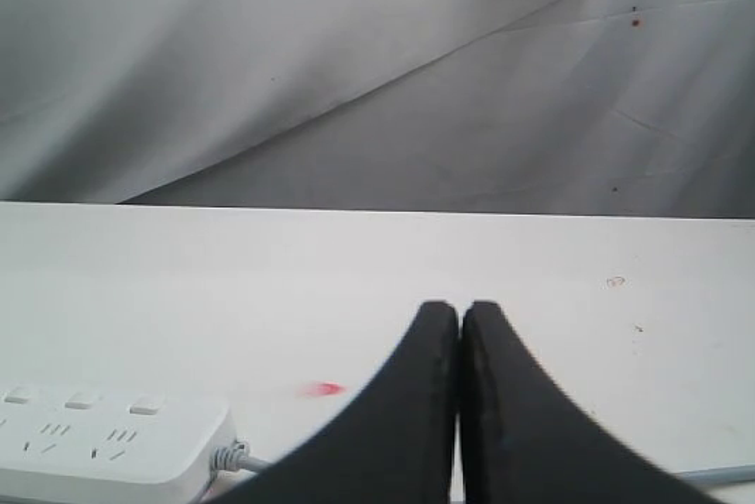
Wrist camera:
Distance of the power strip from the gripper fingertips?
Approx. 33.5cm
